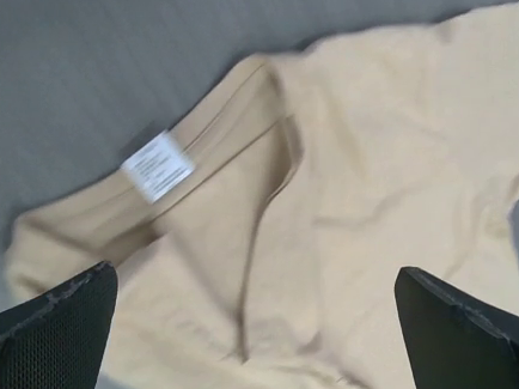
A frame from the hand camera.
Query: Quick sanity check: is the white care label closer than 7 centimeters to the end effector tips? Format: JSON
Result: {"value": false}
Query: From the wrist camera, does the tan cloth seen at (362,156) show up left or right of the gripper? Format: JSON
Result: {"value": "right"}
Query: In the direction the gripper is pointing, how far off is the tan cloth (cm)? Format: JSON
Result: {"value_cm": 17.4}
